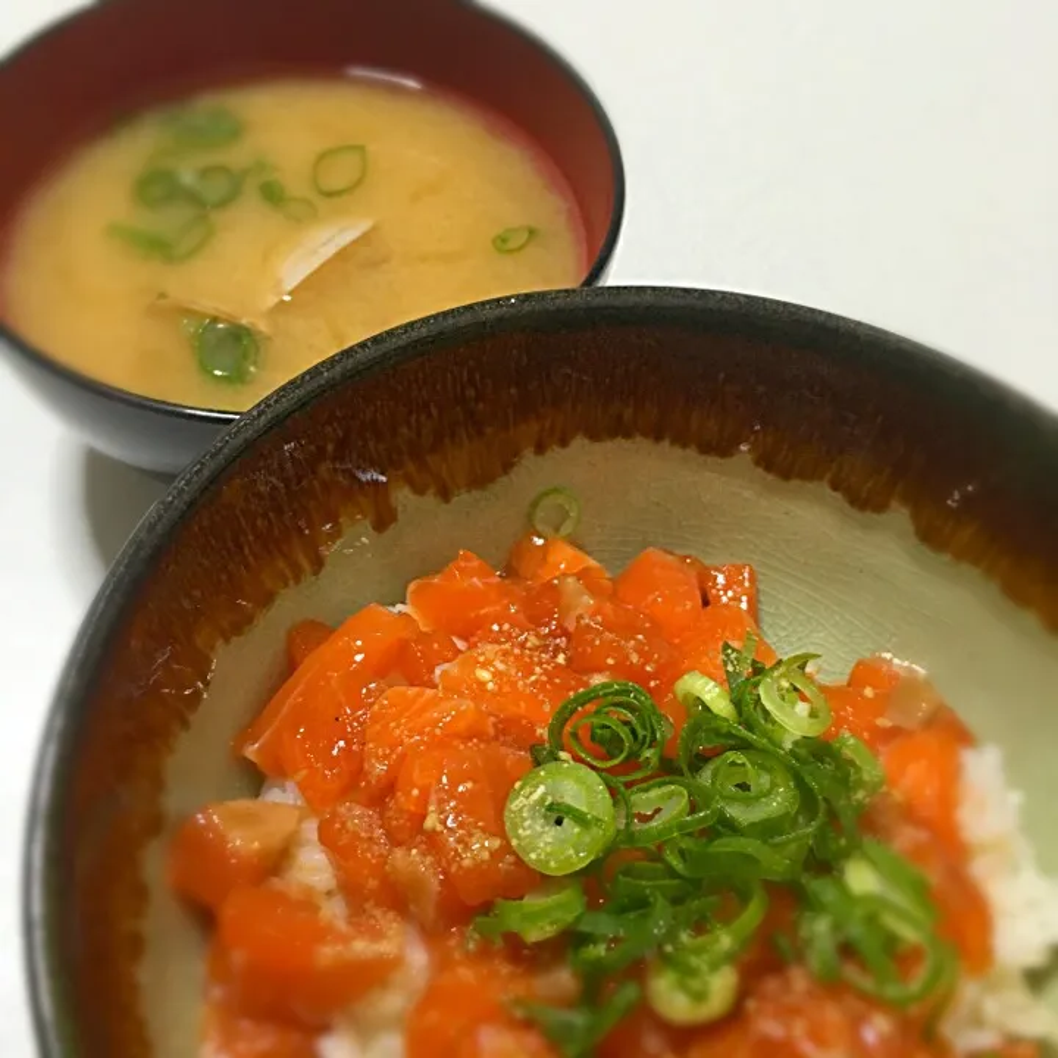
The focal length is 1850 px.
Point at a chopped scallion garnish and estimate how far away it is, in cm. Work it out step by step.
Pixel: (713, 847)
Opposite edges: (510, 811), (925, 886)
Size in pixels = sqrt((925 - 510)^2 + (886 - 811)^2) = 422 px
Actual size ≈ 5.5 cm
Depth = focal length * actual size / size in pixels = 1850 * 5.5 / 422 = 24.1 cm
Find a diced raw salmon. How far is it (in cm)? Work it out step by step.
Pixel: (301, 955)
Opposite edges: (219, 945), (396, 966)
Size in pixels = sqrt((396 - 219)^2 + (966 - 945)^2) = 178 px
Actual size ≈ 2.3 cm
Depth = focal length * actual size / size in pixels = 1850 * 2.3 / 178 = 23.9 cm
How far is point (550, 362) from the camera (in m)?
0.27
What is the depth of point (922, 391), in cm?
26.2
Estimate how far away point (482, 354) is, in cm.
26.6
